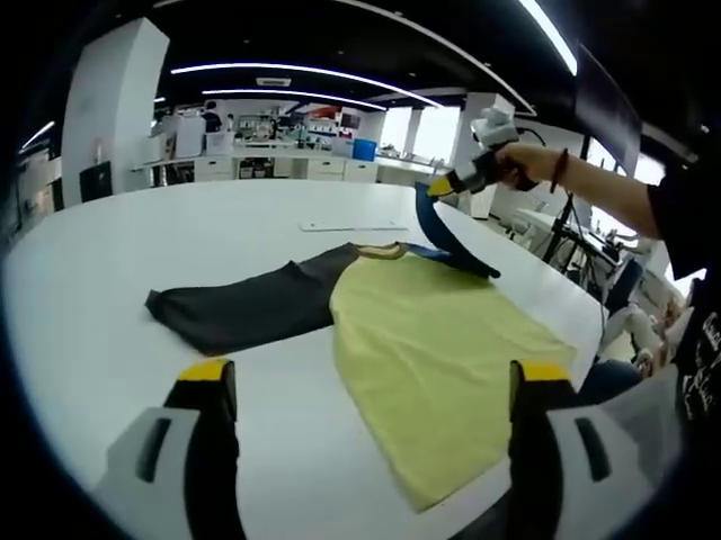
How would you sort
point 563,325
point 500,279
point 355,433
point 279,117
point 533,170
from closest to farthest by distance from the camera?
1. point 355,433
2. point 533,170
3. point 563,325
4. point 500,279
5. point 279,117

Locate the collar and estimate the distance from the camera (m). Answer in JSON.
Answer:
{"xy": [379, 250], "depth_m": 0.497}

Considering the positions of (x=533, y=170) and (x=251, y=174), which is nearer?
(x=533, y=170)

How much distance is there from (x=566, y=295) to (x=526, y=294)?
18.9 cm

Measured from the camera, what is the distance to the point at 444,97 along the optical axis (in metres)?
4.79

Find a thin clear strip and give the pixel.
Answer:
(349, 226)

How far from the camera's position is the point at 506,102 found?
328.2cm

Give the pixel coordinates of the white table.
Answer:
[135, 248]

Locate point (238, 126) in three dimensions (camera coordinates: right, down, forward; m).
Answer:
(-3.467, -3.619, 4.757)

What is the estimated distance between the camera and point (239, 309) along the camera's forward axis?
0.27 m

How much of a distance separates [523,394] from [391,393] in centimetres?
17.1

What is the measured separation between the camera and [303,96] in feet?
17.91

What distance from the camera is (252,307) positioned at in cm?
27.7

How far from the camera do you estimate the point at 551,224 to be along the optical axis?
5.849 feet

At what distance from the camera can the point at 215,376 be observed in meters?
0.08

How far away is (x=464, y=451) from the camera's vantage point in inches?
6.29

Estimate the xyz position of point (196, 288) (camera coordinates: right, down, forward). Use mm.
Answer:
(-237, 33, 260)

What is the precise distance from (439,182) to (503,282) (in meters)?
0.28

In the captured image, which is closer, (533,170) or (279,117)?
(533,170)

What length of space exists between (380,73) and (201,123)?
4.38 meters
